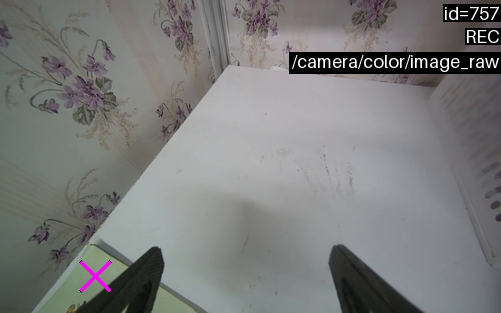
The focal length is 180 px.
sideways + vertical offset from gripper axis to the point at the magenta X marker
I'd say 6.5 inches to the left and 4.3 inches down.
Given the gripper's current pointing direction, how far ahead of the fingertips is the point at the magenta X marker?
Around 2.1 inches to go.
